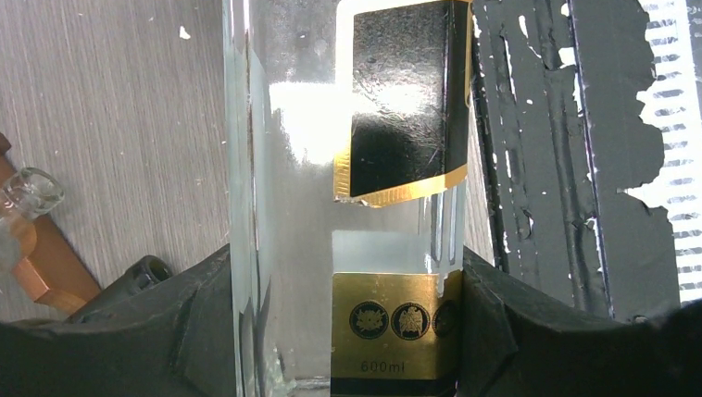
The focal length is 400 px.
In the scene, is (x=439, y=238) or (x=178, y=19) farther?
(x=178, y=19)

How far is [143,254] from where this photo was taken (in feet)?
0.955

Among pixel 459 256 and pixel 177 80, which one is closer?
pixel 459 256

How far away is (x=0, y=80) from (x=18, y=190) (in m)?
0.107

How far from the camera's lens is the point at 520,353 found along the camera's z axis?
7.0 centimetres

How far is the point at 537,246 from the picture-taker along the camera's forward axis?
25.8 cm

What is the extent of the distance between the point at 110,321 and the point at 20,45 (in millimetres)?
336

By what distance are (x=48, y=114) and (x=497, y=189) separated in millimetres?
329

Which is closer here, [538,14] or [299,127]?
[299,127]

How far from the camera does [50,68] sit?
0.295m

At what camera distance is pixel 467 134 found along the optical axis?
101mm

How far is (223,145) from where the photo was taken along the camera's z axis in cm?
28.1

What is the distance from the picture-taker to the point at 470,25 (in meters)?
0.099

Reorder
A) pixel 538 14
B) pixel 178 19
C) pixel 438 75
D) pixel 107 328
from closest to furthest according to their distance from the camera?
pixel 107 328 < pixel 438 75 < pixel 538 14 < pixel 178 19

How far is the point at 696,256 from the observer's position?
0.245 metres

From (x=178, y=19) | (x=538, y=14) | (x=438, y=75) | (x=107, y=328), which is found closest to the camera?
(x=107, y=328)

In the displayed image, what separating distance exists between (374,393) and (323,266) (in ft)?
0.117

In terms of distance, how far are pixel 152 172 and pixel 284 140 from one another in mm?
230

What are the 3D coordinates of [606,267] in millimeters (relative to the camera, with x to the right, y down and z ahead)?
(162, 44, 251)

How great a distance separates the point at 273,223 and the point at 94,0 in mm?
295

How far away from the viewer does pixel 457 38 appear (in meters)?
0.095

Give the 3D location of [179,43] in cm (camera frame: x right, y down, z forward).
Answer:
(-12.2, -11.0, 28.3)

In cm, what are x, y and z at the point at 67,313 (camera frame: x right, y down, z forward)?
(-19.3, 7.8, 27.1)
